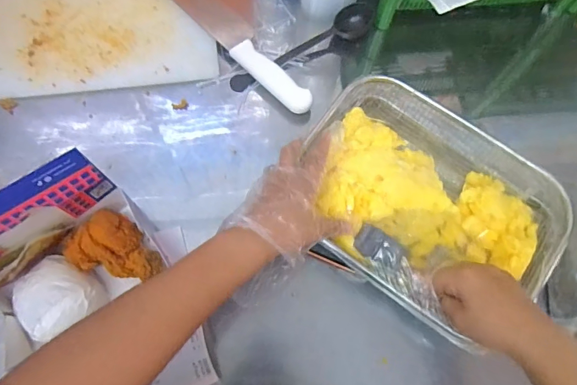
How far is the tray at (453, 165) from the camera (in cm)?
47.9
